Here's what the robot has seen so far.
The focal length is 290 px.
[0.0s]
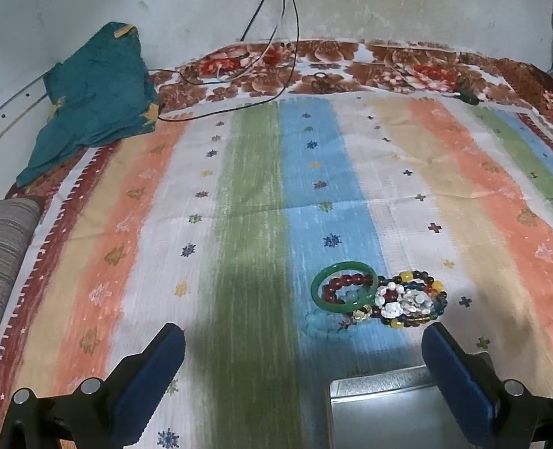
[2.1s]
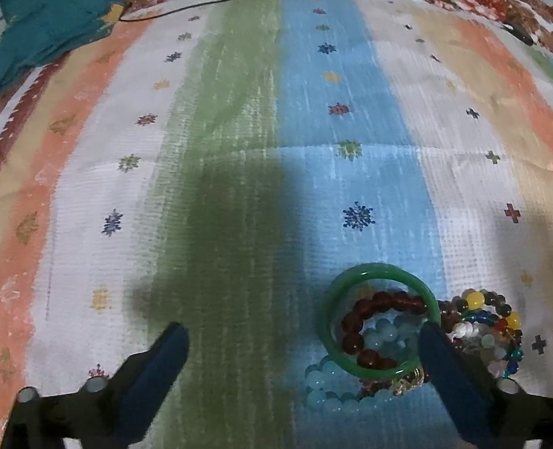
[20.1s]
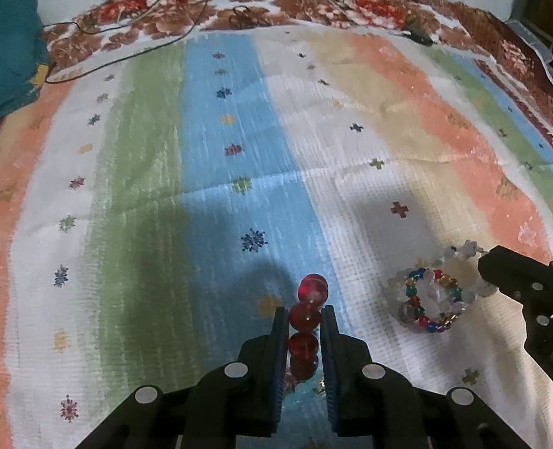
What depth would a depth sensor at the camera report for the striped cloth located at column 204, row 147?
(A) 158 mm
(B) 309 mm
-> B
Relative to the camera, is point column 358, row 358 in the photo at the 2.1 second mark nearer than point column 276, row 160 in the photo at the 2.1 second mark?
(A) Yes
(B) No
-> A
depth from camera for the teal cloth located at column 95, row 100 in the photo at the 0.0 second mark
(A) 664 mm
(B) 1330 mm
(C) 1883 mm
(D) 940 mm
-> A
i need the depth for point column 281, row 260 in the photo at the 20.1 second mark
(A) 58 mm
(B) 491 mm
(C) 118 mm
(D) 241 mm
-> D
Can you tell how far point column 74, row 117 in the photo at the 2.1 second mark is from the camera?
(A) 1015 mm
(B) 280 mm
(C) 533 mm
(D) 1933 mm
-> B
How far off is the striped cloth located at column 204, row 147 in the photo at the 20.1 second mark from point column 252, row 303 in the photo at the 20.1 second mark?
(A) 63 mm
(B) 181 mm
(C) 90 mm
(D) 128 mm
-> B
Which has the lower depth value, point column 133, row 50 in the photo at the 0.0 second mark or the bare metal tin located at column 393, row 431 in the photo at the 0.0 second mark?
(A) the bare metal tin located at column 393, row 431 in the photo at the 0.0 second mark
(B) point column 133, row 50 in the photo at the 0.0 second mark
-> A
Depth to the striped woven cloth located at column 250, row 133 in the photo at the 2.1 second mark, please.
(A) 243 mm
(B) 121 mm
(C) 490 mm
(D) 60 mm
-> A
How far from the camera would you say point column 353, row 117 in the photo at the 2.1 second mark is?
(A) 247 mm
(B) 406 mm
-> A
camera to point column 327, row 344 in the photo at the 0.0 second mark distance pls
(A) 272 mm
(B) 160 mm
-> A
